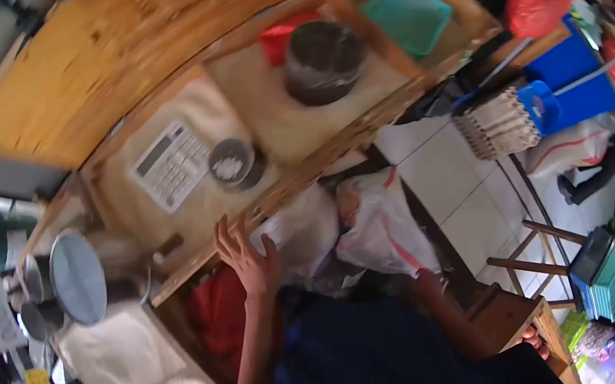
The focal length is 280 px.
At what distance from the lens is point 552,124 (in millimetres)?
984

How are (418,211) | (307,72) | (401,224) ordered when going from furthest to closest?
1. (418,211)
2. (401,224)
3. (307,72)

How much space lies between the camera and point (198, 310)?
704 millimetres

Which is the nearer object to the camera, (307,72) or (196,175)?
(307,72)

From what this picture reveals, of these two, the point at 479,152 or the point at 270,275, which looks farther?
the point at 479,152

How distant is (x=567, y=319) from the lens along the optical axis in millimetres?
1124

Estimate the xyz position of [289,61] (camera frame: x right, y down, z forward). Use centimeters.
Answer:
(-4.6, -29.8, 59.1)

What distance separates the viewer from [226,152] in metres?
0.582

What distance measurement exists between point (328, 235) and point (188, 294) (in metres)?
0.633

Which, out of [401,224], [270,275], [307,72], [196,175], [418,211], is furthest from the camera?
[418,211]

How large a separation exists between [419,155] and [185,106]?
1.689 metres

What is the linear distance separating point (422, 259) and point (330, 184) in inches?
26.33

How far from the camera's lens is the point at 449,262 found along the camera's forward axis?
4.419ft

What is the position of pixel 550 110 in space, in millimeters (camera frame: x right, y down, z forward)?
(1190, -430, 964)

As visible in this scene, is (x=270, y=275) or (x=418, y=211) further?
(x=418, y=211)

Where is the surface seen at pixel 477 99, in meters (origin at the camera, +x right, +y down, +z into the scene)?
(0.898, -0.512, 1.256)

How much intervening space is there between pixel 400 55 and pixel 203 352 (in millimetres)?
991

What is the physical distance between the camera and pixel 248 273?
0.452 meters

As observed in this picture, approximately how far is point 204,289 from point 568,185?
2196mm

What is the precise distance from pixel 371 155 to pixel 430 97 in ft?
1.647

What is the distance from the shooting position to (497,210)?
1389 millimetres

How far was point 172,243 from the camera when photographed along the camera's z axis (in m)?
0.602

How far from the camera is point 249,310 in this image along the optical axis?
17.57 inches
